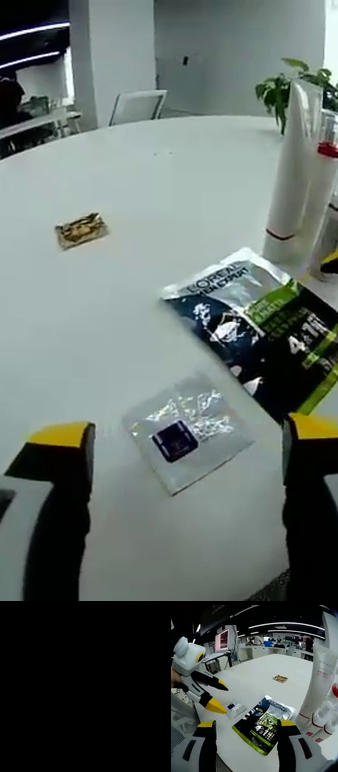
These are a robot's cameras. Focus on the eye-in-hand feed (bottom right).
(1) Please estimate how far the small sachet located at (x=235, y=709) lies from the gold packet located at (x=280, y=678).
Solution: 272 mm
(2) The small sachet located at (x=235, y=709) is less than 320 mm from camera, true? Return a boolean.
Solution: true
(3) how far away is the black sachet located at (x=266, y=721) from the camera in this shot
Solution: 178 mm
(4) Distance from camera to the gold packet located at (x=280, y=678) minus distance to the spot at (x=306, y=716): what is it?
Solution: 235 mm
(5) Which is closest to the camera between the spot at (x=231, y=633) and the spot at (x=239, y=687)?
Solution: the spot at (x=239, y=687)
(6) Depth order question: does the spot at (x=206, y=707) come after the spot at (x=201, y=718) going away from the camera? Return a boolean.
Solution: false
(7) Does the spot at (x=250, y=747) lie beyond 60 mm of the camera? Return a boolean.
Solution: true
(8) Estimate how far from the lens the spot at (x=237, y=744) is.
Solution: 130 mm
